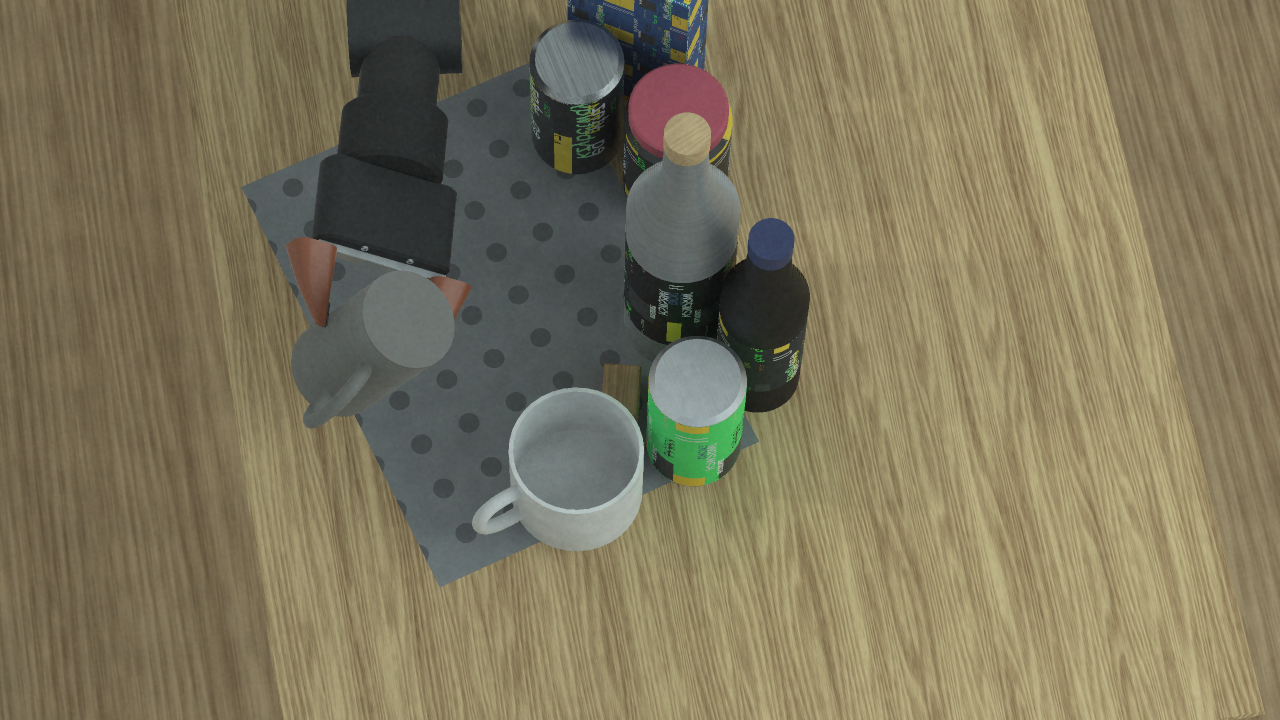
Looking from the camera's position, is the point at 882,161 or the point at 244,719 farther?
the point at 244,719

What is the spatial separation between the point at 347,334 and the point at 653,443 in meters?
0.239

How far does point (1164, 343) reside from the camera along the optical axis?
2681mm

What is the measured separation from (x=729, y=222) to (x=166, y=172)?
127.1 centimetres

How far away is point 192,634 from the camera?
3477 mm

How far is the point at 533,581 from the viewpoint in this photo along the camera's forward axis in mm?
2607

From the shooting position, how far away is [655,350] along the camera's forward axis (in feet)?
8.688

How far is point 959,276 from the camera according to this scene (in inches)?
106.24

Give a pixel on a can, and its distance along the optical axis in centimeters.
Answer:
(695, 410), 252.5 centimeters

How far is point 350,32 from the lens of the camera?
8.514 feet

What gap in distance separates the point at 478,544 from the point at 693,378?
205 mm

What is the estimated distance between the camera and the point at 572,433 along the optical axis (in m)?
2.644

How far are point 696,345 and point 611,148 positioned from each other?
22.3cm

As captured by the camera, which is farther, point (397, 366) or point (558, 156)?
point (558, 156)

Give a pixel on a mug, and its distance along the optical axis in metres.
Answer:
(371, 346), 2.477 metres

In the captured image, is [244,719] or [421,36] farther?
[244,719]

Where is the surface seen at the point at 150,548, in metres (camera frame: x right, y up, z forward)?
(-0.454, -0.175, 3.508)

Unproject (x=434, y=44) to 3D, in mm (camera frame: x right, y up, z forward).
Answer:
(-141, 217, 2601)

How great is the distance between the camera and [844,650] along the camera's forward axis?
8.501 ft
